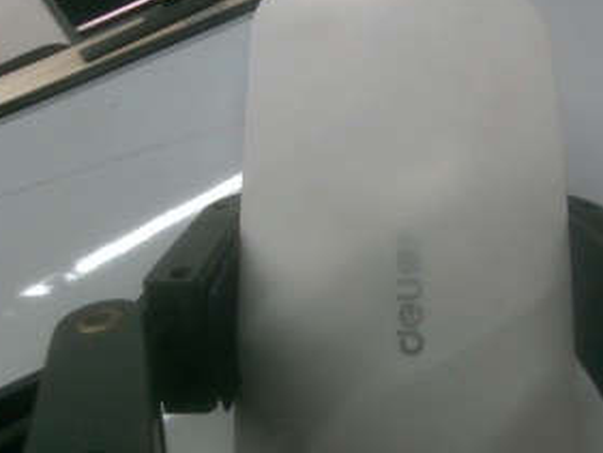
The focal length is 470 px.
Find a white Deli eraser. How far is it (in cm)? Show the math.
Location: (406, 318)
Endpoints: (243, 212), (565, 212)
Size in pixels = 565 - 243 = 322 px
Physical size: about 6.1 cm
Distance = focal length * physical size / size in pixels = 470 * 6.1 / 322 = 8.9 cm
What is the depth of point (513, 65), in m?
0.093
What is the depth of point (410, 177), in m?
0.087
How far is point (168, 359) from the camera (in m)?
0.071
